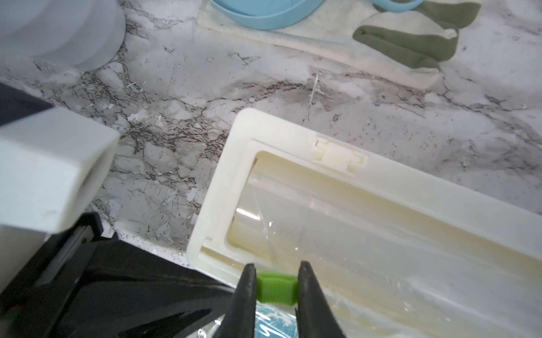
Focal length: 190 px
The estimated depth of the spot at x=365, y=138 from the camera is 17.9 cm.
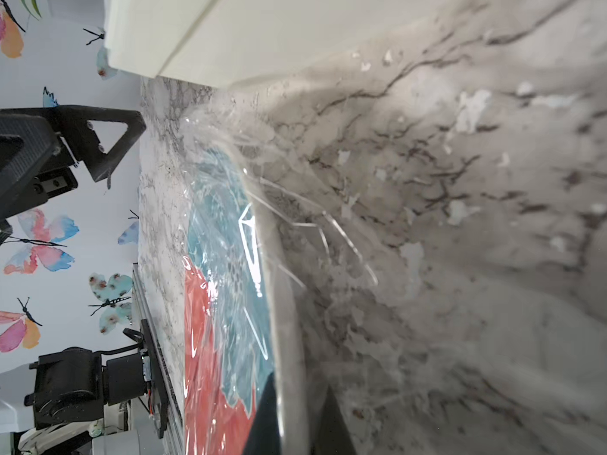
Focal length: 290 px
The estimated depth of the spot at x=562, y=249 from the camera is 6.7 cm.
